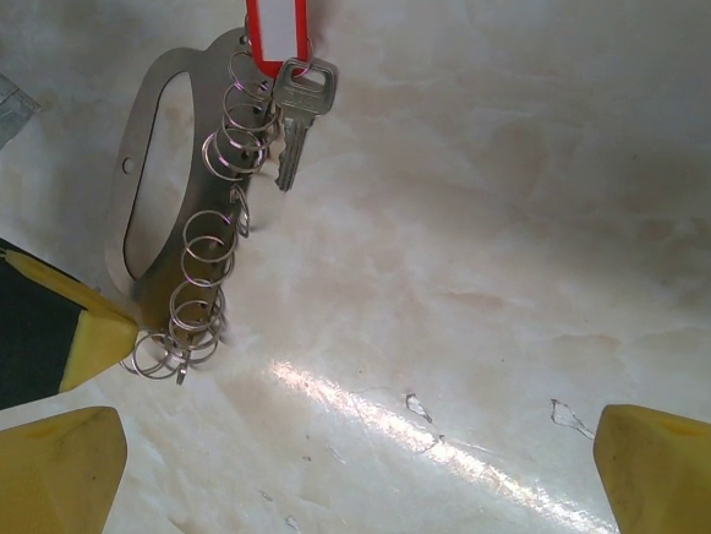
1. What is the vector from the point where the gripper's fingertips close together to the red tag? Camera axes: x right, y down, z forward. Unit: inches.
(-1.2, -4.9, 3.3)
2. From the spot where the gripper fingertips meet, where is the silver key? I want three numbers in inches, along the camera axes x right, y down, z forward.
(-1.0, -3.6, 4.0)
